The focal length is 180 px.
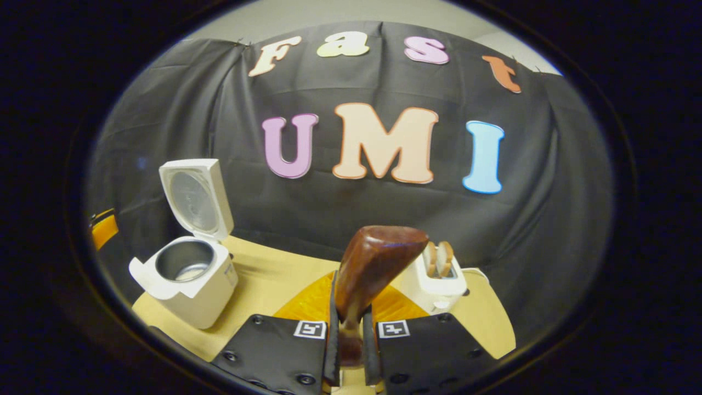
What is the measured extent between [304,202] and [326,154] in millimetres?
252

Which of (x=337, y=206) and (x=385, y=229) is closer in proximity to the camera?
(x=385, y=229)

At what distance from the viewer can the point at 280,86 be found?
1.949 ft

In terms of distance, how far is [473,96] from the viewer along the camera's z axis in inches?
18.05

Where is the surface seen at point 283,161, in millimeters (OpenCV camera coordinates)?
(-297, -203, 721)

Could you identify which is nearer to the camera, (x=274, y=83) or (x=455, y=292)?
(x=455, y=292)

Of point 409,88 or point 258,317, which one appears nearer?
point 258,317

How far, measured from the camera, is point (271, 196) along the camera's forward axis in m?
0.778

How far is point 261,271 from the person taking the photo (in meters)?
0.541

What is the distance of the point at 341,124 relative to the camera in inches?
23.75

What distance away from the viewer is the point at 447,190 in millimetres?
605

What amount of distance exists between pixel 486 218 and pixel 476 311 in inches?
17.17

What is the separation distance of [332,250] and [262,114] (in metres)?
0.802

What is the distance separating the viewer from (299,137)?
25.86 inches

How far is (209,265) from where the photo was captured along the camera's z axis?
29.3cm

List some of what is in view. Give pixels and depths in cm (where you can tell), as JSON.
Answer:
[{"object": "rice cooker", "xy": [189, 280]}, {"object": "toaster", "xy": [436, 282], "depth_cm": 33.4}, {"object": "table", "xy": [269, 280], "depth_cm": 50.6}]

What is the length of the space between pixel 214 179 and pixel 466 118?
0.830m

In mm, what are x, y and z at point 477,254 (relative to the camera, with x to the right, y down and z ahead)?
(589, 282, 638)
